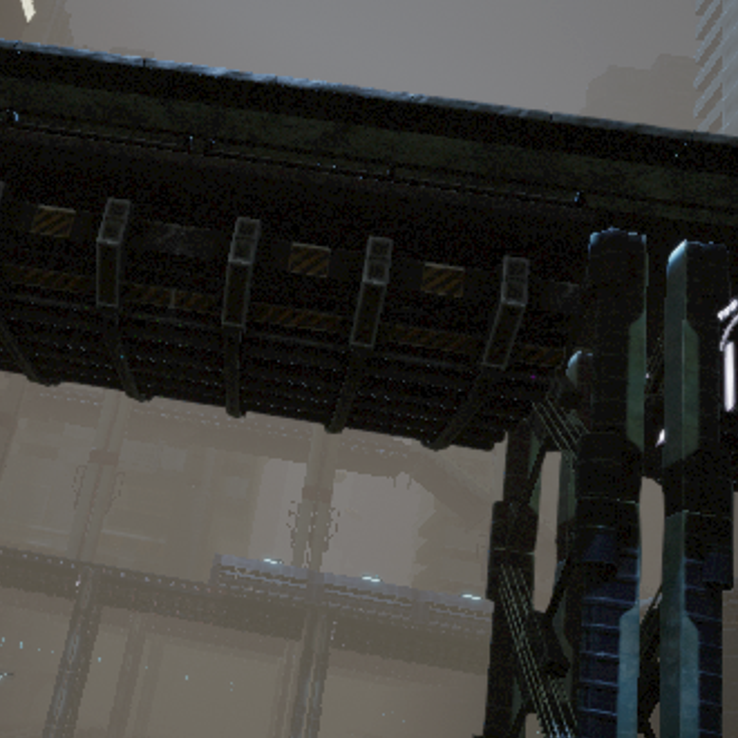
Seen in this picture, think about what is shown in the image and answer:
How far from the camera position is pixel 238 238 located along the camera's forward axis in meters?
7.29

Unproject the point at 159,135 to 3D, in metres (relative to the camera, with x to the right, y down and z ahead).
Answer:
(-2.28, -2.45, 7.80)

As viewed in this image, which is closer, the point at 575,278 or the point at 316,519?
the point at 575,278

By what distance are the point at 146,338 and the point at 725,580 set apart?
613cm

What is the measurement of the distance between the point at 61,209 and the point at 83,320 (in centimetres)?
115

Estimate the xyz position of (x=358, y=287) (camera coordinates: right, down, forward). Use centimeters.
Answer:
(-16, -78, 752)

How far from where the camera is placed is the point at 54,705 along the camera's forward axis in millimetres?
34812

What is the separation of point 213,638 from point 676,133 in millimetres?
56424

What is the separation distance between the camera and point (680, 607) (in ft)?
22.6

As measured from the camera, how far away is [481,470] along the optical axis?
72.4 meters

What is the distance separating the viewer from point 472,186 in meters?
7.89

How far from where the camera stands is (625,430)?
24.9 ft

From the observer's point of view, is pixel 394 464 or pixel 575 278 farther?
pixel 394 464

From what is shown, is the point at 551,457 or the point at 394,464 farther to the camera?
the point at 551,457

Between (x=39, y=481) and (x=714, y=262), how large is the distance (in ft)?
228

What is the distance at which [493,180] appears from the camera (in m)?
8.11

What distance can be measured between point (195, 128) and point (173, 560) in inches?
2386

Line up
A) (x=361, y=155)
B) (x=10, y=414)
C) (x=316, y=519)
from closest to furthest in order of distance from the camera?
(x=361, y=155) < (x=10, y=414) < (x=316, y=519)

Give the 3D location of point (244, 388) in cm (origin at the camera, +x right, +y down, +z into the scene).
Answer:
(-152, 24, 851)

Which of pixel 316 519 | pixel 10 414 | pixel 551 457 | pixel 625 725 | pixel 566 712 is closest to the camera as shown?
pixel 625 725

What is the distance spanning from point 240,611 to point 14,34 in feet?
206

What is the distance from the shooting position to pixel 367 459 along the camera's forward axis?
58.2 meters

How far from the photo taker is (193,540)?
209 feet
